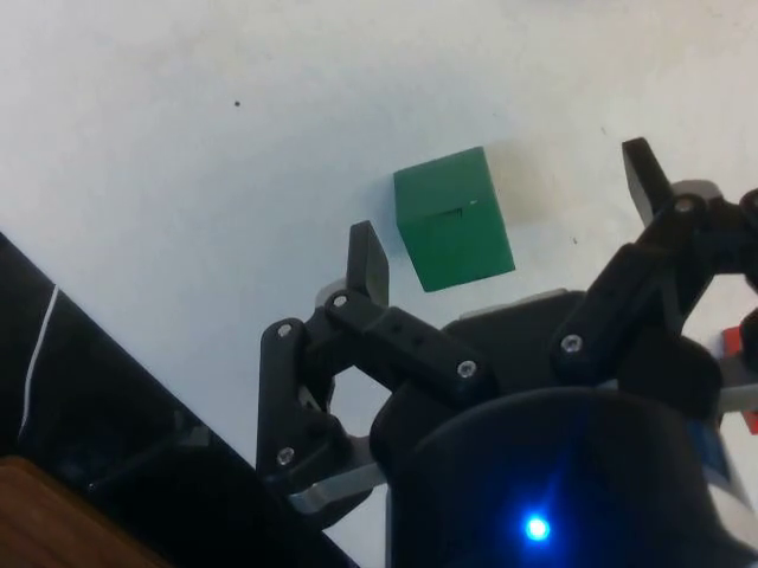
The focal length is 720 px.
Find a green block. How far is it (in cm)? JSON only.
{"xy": [453, 219], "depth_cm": 35.3}
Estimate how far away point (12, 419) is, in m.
1.202
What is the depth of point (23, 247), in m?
0.426
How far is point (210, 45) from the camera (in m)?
0.347
